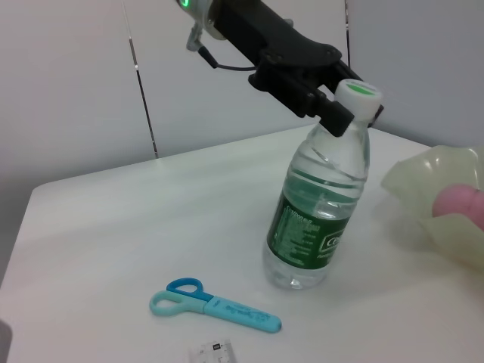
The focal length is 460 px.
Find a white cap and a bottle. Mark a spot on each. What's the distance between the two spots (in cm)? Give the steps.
White cap: pixel (358, 96), depth ≈ 31.6 cm
Bottle: pixel (327, 175), depth ≈ 33.3 cm
Difference in the image plane ≈ 5.7 cm
Depth difference = 33.3 − 31.6 = 1.7 cm
Distance = √(difference in the image plane² + depth difference²) = √(5.7² + 1.7²) = 5.9 cm
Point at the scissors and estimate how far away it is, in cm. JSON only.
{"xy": [199, 302], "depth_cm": 38.7}
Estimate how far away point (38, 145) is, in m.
0.791
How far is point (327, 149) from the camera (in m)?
0.333
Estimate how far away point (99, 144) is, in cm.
82.1
